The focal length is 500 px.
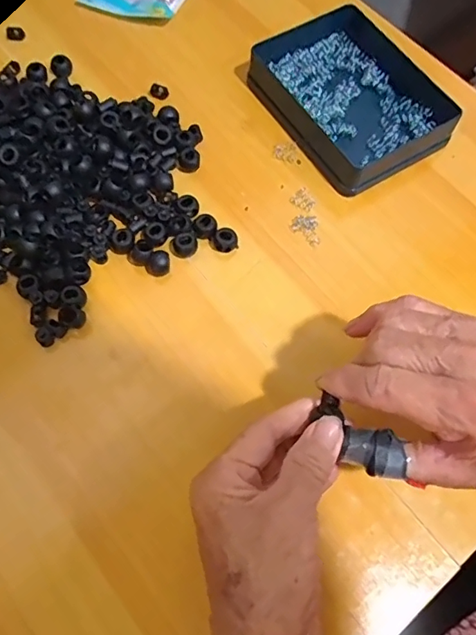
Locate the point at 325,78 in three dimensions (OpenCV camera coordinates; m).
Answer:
(0.074, -0.204, 0.429)

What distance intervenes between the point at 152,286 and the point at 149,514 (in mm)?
154

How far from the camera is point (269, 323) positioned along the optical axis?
34.7cm

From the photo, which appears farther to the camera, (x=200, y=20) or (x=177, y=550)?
(x=200, y=20)

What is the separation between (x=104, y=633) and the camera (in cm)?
26.9

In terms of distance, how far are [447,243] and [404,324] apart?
160mm

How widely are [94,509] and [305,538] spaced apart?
0.456 ft

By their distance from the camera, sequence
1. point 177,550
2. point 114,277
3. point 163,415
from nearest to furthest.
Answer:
point 177,550
point 163,415
point 114,277

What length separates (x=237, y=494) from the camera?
240 millimetres

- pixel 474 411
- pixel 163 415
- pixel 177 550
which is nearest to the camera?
pixel 474 411

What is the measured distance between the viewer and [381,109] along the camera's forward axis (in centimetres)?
42.2

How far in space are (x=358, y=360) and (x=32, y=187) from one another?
265mm

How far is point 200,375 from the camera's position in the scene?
329 millimetres

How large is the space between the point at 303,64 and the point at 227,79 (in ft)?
0.219

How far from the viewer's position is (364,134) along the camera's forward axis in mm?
409

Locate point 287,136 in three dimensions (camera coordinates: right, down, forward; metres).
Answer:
(0.040, -0.148, 0.409)

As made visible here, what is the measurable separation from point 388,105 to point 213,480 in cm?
34.1

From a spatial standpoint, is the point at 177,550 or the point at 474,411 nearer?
the point at 474,411

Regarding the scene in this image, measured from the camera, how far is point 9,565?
281 mm

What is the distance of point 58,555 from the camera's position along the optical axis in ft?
0.935

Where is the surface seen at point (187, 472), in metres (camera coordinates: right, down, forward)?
(-0.031, 0.095, 0.303)

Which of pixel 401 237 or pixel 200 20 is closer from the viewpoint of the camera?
pixel 401 237

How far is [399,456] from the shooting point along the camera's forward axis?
0.250 metres
